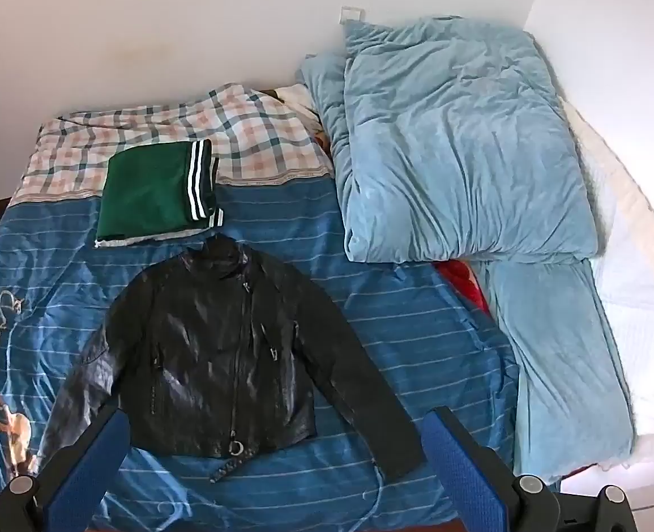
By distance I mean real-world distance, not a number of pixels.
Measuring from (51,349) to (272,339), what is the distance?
517 mm

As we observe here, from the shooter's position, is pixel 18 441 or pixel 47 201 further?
pixel 47 201

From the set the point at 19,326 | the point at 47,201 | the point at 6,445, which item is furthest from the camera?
the point at 47,201

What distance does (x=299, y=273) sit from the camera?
2.622 ft

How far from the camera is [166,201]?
750 millimetres

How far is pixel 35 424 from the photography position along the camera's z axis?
483 millimetres

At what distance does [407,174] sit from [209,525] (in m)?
0.873

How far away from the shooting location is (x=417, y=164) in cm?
85.3

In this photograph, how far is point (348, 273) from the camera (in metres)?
0.835

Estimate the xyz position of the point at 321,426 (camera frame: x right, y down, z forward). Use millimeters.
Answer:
(-3, 306, 622)

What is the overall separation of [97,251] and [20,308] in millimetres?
264

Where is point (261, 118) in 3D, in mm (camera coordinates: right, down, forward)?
(-198, -487, 1062)

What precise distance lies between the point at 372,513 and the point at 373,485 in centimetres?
5.9

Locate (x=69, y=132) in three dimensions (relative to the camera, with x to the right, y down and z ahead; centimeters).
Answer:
(-96.3, -56.3, 101.8)

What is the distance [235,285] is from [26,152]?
1.381 metres

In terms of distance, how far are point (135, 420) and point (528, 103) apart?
1321 mm

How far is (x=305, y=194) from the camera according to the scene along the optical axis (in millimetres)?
953

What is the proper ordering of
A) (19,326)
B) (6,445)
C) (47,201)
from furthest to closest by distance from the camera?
1. (47,201)
2. (19,326)
3. (6,445)

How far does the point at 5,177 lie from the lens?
3.857 ft

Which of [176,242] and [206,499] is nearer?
[206,499]

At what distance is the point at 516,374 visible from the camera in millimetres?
725

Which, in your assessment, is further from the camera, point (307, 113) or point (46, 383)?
point (307, 113)

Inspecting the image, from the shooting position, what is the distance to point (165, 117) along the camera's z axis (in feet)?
3.625
